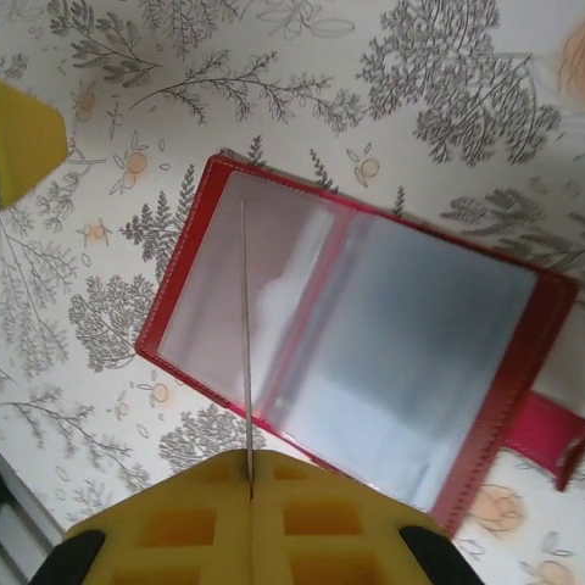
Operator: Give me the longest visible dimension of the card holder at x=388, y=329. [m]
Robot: About 0.157 m
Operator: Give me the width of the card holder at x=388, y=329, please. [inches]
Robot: About 4.0 in
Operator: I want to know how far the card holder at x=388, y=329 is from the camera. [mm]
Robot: About 187 mm
